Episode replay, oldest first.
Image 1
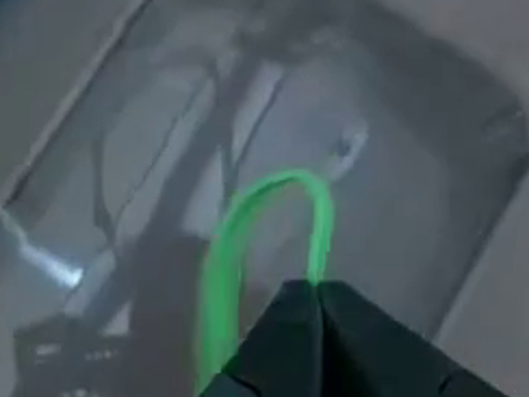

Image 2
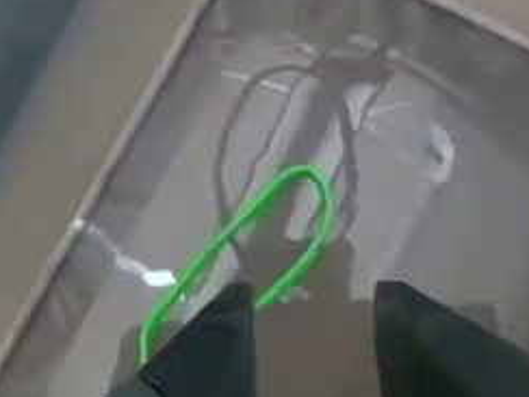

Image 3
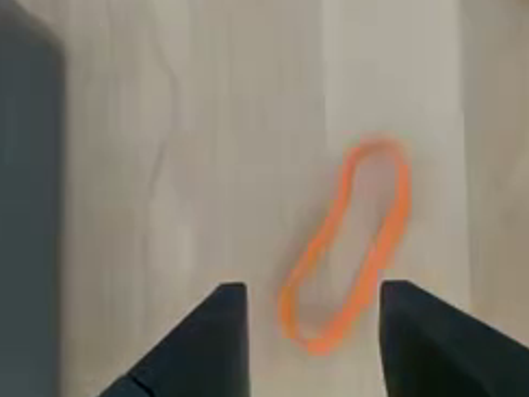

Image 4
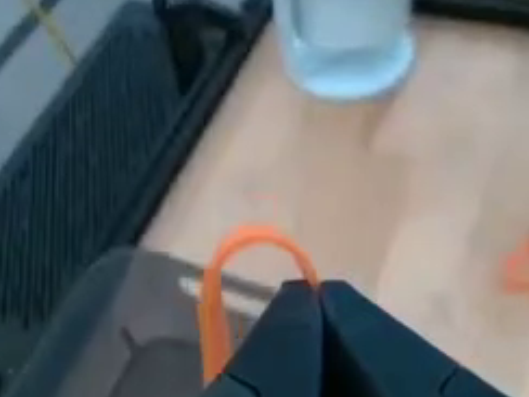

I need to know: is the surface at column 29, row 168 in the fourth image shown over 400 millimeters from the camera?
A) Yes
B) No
A
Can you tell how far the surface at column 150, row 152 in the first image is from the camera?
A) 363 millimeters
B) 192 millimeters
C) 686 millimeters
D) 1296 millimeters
B
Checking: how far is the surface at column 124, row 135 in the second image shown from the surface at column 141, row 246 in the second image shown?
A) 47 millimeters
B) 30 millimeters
B
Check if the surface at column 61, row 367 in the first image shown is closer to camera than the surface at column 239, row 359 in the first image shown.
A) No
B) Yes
A
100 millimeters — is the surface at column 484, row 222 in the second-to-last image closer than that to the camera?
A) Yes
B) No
B
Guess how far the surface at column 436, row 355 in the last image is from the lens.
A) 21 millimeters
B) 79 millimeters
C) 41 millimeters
B
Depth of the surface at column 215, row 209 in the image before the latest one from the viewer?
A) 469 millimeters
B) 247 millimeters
B
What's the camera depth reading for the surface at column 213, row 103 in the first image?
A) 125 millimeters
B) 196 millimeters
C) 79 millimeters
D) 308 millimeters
B
